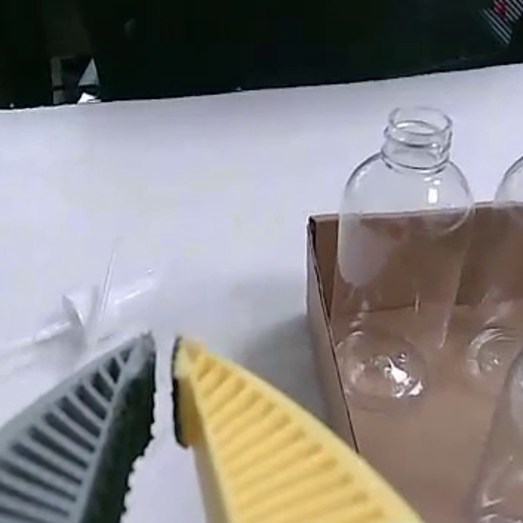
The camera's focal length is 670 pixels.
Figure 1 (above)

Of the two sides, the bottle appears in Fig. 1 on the right.
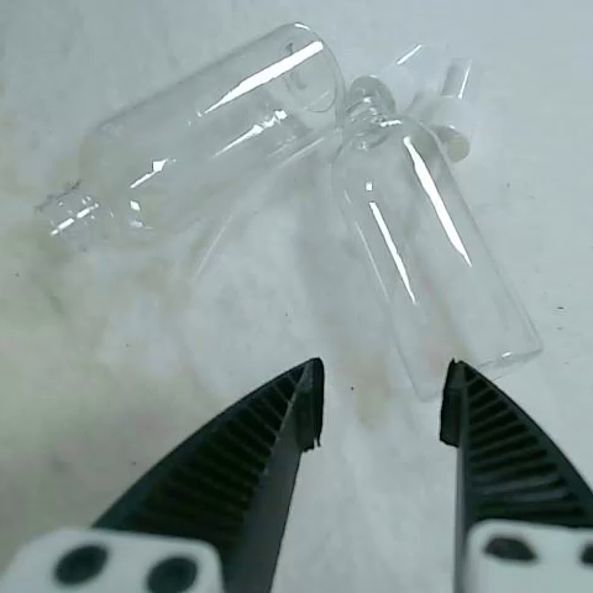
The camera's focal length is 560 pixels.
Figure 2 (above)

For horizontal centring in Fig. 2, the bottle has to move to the right.
